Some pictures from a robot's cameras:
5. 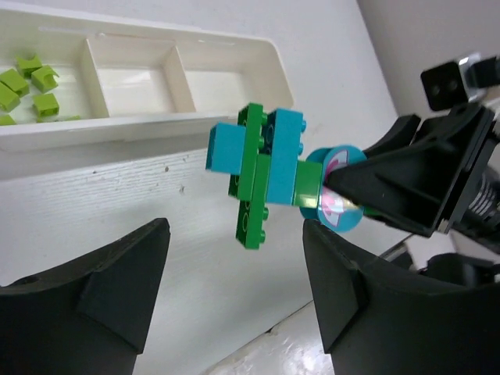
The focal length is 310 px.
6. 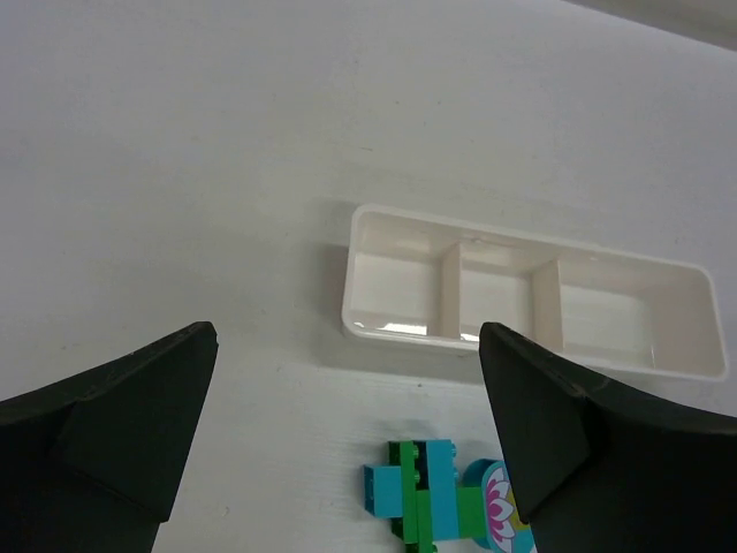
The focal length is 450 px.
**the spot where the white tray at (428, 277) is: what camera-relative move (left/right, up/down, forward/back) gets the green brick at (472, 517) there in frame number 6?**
Left: 2.0 cm, up: 16.4 cm, forward: 7.9 cm.

